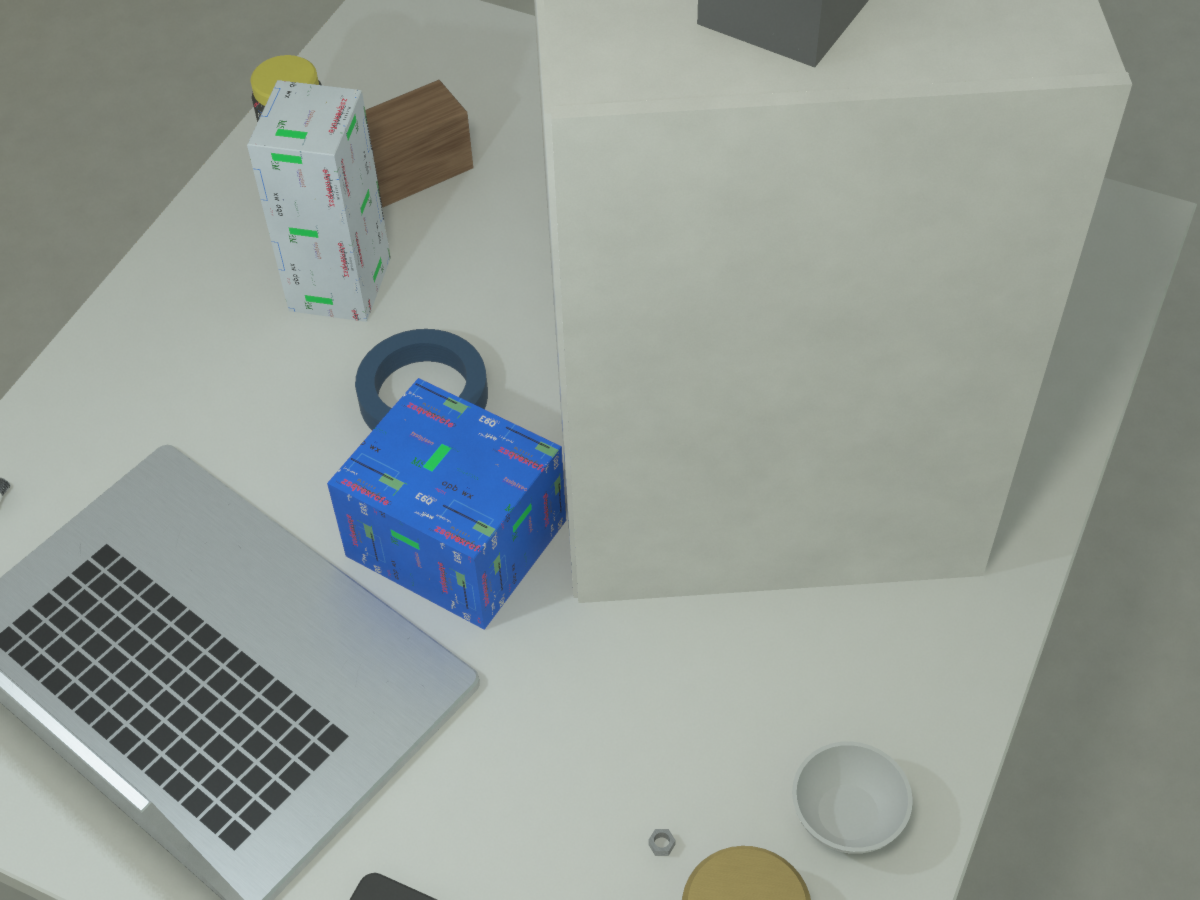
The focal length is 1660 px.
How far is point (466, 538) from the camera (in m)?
1.18
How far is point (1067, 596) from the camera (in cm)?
222.6
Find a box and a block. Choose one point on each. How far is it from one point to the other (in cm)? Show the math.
Box: at (450, 501), depth ≈ 120.1 cm
Block: at (418, 141), depth ≈ 148.7 cm
Difference across the image ≈ 31.7 cm
Depth difference = 148.7 − 120.1 = 28.6 cm
Total distance = √(difference across the image² + depth difference²) = √(31.7² + 28.6²) = 42.7 cm
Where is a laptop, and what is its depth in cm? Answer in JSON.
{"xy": [216, 674], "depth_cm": 121.6}
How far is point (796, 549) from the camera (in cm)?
122.3
